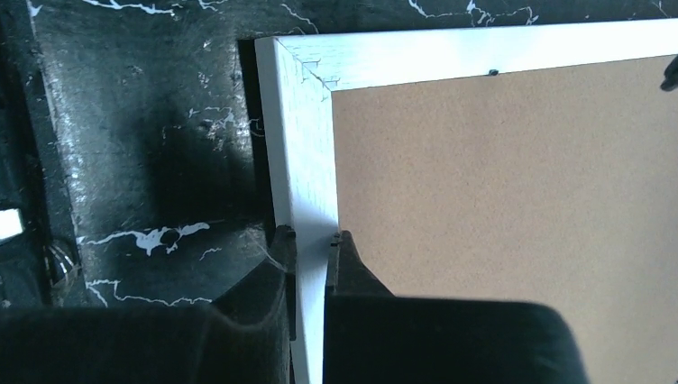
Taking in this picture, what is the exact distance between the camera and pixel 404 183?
0.16 m

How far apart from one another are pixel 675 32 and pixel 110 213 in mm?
299

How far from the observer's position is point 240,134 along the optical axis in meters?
0.15

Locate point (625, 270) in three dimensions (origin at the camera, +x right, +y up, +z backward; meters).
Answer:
(0.203, -0.056, -0.274)

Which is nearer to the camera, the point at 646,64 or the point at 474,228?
the point at 474,228

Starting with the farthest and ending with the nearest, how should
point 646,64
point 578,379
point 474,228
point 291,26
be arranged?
point 646,64 > point 474,228 > point 291,26 > point 578,379

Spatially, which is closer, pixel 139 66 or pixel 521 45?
pixel 139 66

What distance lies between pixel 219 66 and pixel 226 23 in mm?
15

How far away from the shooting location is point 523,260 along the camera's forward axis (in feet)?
0.71

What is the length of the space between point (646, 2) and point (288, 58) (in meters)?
0.23

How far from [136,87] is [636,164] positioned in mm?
277

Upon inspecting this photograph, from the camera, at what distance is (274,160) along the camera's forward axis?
135mm

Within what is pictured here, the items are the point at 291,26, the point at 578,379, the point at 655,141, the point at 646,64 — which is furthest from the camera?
the point at 655,141

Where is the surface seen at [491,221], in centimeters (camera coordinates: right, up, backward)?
(7.7, -1.5, -19.6)

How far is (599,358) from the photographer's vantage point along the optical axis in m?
0.30

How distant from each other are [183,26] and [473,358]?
136 mm

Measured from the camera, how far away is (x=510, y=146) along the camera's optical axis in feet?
0.61

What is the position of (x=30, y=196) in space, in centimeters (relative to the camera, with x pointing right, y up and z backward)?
(-10.3, -0.2, -12.8)

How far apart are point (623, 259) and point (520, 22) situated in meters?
0.19

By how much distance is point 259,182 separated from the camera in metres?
0.16

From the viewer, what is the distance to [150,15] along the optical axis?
12.5 cm

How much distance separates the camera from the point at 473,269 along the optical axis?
0.657 feet

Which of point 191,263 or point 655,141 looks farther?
point 655,141
